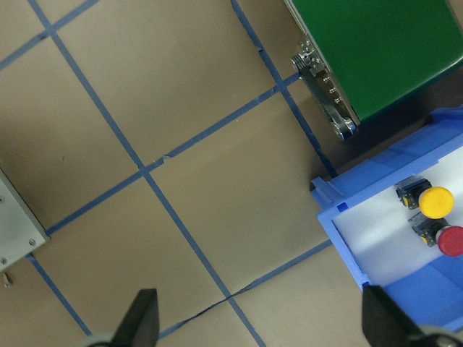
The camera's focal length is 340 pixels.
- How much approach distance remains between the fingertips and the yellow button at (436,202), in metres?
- 0.230 metres
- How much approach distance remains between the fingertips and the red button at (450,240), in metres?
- 0.231 metres
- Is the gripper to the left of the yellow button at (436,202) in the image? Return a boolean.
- True
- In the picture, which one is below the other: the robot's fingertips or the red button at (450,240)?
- The robot's fingertips
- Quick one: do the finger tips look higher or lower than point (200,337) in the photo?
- Higher
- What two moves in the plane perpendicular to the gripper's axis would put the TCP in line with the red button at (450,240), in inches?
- Right 9.6 inches / down 1.8 inches
